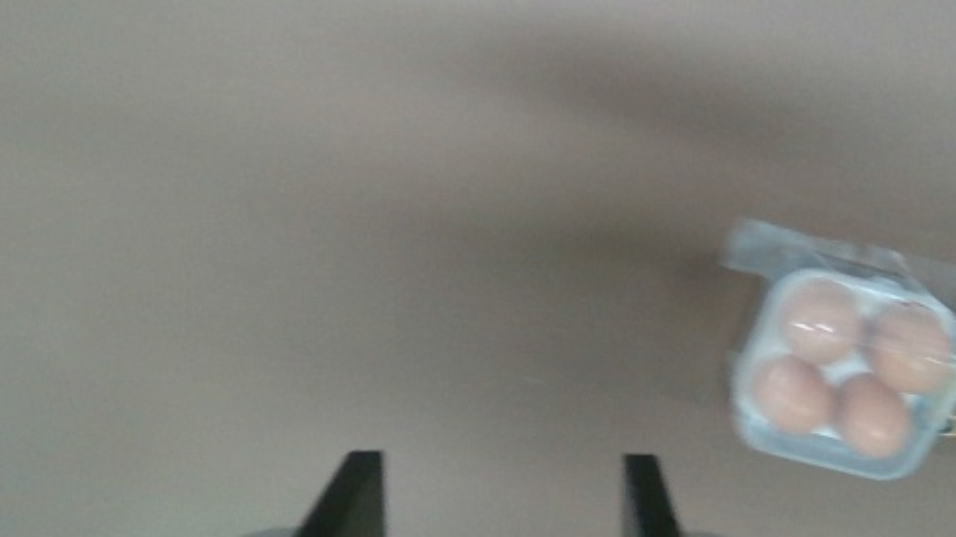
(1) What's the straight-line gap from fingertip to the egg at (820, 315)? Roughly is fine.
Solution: 28 cm
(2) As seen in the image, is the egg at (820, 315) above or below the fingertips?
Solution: above
